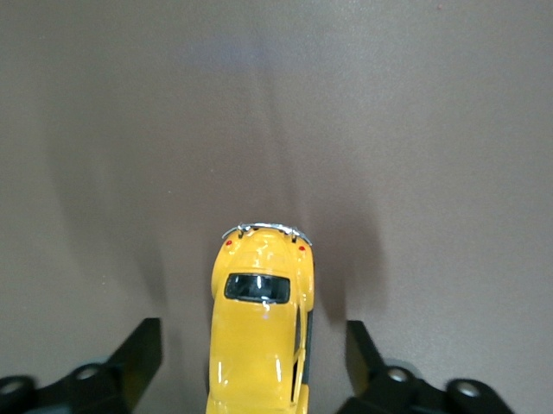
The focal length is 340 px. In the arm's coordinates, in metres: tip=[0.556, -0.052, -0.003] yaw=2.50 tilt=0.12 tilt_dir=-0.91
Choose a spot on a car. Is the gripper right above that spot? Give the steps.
Car: pixel (259, 336)
Where the gripper would land: (256, 329)
Gap right in the picture ≈ 0.008 m
Gap up in the picture ≈ 0.016 m, ignoring height (the point only appears below the landing spot because of the viewpoint)
Picture right, in the arm's axes = (cos(yaw), sin(yaw)) = (cos(2.50), sin(2.50)) = (-0.801, 0.598)
Picture up, in the arm's axes = (-sin(yaw), cos(yaw)) = (-0.598, -0.801)
Move = gap right * picture right + gap up * picture up = 0.008 * (-0.801, 0.598) + 0.016 * (-0.598, -0.801) = (-0.016, -0.008) m
Goal = tip + move = (0.556, -0.052) + (-0.016, -0.008) = (0.540, -0.060) m
Length of the move = sqrt((-0.016)^2 + (-0.008)^2) = 0.018 m
Lined up (within 0.02 m)? 0.018 < 0.02, so yes
